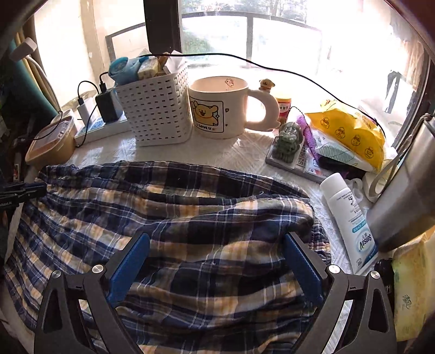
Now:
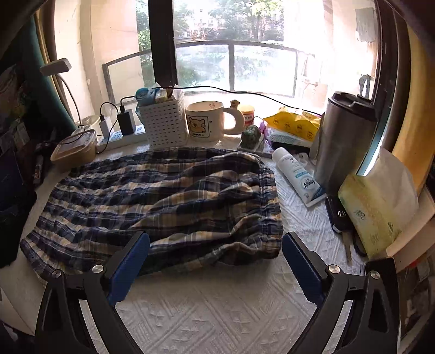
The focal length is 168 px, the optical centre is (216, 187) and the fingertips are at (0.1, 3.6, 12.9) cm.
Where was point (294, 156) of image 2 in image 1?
[347, 184]
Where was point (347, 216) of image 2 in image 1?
[393, 296]
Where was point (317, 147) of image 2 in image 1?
[383, 183]
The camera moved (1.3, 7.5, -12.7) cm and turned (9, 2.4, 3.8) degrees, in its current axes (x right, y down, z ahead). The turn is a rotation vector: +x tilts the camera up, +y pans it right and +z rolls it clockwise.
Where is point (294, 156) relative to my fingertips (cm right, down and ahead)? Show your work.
Match in image 1: (347, 184)
Lens distortion: significant, but it mostly cancels in the depth
Corrected for the turn = (347, 184) rotated by (-9, -2.4, -3.8) degrees = (337, 202)
Shift in y = 202 - 156 = 46 px
Pixels from centre = 202 - 187 = 15 px
Depth = (focal length * move down - pixels from centre * move ahead) / shift = (168 * 7.5 - 15 * (-12.7)) / 46 = (1260 - (-190.5)) / 46 = 1450.5 / 46 = 31.5 cm
Right of the camera ~ 16.1 cm
Down from the camera ~ -6.3 cm
Offset = (right, down, depth) - fingertips = (16.1, -6.3, 31.5) - (0.1, 3.6, 12.9) = (16.0, -9.9, 18.6) cm
Between the fingers? no
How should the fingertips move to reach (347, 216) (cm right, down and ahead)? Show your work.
Match in image 1: (393, 296)
Lens distortion: too large to triangulate
Depth ~ 19.1 cm
Right of the camera ~ 19.6 cm
Down from the camera ~ 4.4 cm
Offset = (right, down, depth) - fingertips = (19.6, 4.4, 19.1) - (0.1, 3.6, 12.9) = (19.5, 0.8, 6.2) cm
Between the fingers? no
